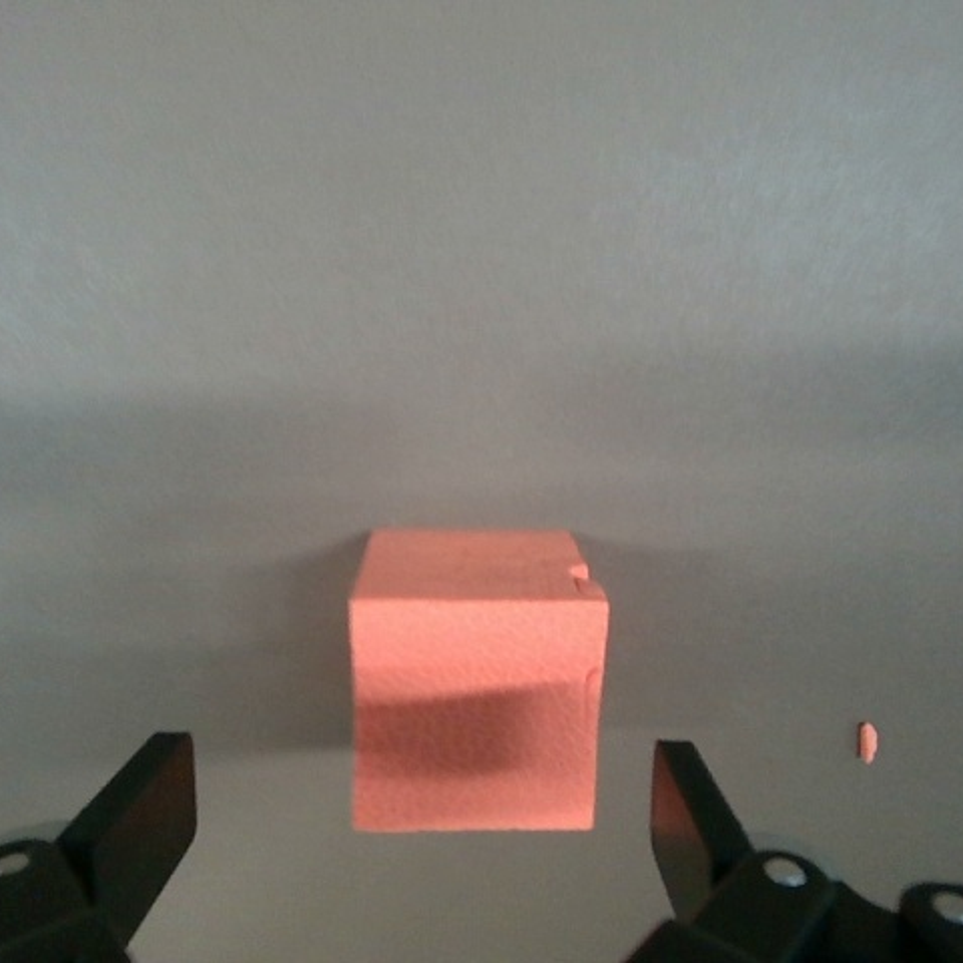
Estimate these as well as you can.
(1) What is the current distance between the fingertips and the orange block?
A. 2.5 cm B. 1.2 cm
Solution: A
